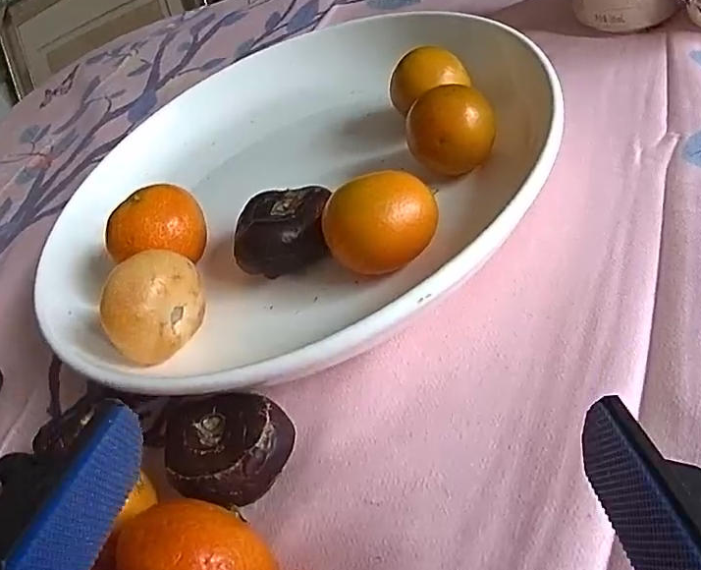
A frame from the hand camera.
The point at x=383, y=427 nearer to the lens than the point at x=547, y=449? Format: JSON
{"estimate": false}
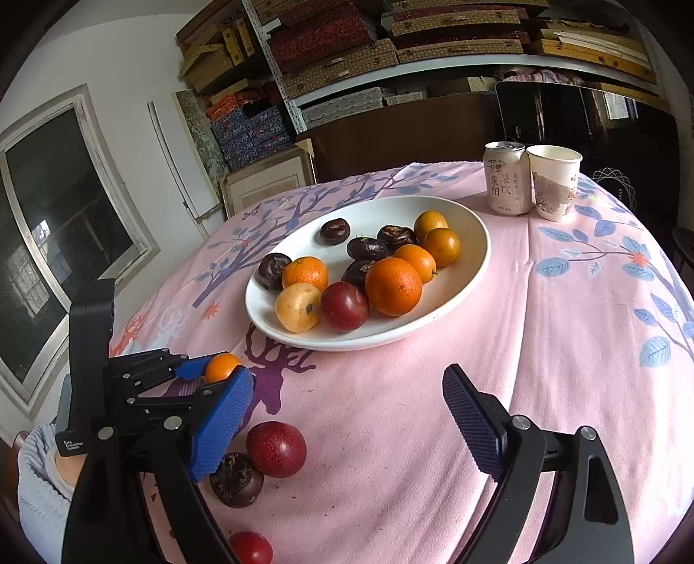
The point at x=331, y=250 nearer to the lens than the point at x=221, y=165? Format: JSON
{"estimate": true}
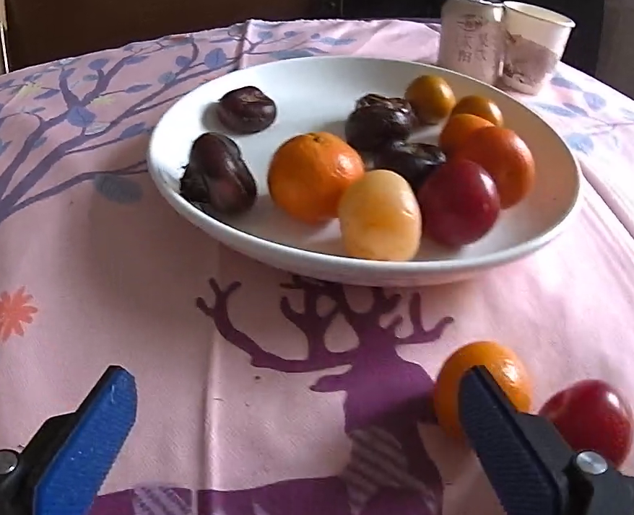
The point at x=201, y=392 nearer to the lens than the point at x=375, y=80? Format: JSON
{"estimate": true}
